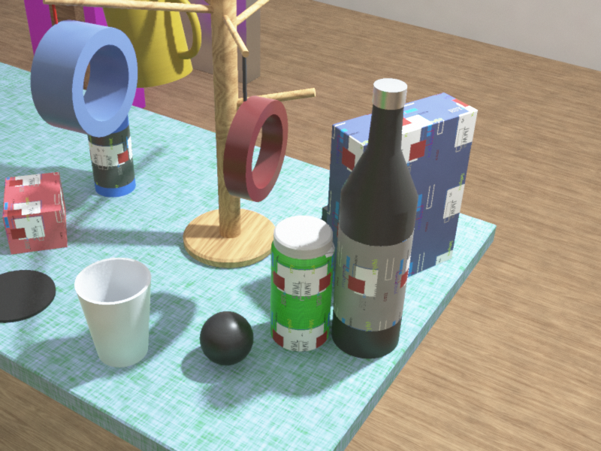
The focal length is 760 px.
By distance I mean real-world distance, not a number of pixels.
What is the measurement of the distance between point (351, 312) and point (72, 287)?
0.346 metres

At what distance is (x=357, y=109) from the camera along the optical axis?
2838 millimetres

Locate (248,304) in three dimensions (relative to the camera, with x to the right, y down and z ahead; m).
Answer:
(-0.061, 0.093, 0.885)

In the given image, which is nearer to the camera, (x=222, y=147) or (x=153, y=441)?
(x=153, y=441)

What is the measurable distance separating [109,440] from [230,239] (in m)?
0.762

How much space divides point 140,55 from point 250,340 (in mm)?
358

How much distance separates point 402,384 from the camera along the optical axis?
168.2 centimetres

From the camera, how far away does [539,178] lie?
2.449m

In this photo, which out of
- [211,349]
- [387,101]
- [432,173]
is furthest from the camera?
[432,173]

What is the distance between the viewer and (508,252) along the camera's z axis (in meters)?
2.108

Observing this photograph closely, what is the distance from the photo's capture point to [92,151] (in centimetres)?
103.7

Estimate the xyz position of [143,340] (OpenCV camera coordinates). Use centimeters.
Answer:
(-16.5, 12.1, 79.2)

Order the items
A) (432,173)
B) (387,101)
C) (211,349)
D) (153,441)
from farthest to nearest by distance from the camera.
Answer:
(432,173) > (211,349) > (153,441) > (387,101)

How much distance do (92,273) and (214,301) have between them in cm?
16.0

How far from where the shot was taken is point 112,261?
793 millimetres

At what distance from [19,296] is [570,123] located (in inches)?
93.14

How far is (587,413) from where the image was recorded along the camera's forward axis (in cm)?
162.6

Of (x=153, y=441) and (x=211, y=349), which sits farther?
(x=211, y=349)

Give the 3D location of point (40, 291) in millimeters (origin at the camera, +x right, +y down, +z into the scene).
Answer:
(-305, 77, 889)

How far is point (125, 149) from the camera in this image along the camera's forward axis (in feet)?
3.420

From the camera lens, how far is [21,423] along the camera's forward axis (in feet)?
5.125

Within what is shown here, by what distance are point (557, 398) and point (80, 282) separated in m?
1.233

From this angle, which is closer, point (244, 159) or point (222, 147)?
point (244, 159)
